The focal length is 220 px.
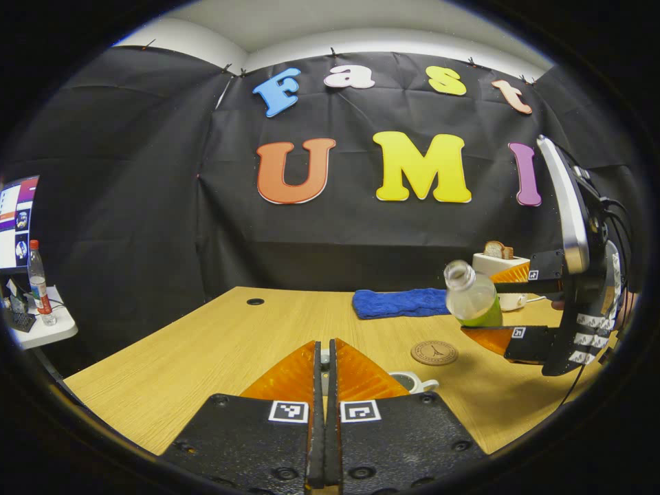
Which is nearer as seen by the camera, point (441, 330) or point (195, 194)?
point (441, 330)

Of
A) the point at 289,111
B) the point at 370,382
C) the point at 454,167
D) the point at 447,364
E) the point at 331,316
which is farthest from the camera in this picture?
the point at 289,111

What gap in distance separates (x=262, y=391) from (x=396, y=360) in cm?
30.6

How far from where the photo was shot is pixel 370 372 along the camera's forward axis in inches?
3.75

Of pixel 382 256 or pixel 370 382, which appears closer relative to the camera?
pixel 370 382

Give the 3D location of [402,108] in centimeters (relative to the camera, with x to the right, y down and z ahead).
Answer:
(30.1, -64.2, 68.3)

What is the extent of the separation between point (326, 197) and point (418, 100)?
25.65 inches

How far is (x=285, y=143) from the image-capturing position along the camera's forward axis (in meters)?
0.790

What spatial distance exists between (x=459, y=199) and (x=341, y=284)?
547mm

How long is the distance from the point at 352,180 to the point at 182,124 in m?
0.777

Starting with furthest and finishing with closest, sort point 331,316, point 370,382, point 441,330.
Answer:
point 331,316 > point 441,330 > point 370,382

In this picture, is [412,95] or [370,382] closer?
[370,382]

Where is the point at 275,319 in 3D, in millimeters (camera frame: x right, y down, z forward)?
(-129, 193, 479)

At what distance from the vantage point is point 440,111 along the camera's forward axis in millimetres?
644

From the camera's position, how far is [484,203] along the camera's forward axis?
629mm

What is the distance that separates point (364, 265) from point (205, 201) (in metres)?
0.694

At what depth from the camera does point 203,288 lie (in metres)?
0.771

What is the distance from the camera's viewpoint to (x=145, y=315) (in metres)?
0.510

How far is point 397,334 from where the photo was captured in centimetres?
40.6

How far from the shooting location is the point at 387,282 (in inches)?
28.26

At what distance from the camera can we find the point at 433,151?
0.663 m

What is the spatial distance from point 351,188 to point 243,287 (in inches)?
21.89

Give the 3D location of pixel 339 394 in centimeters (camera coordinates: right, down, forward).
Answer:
(0.5, 7.5, 7.6)
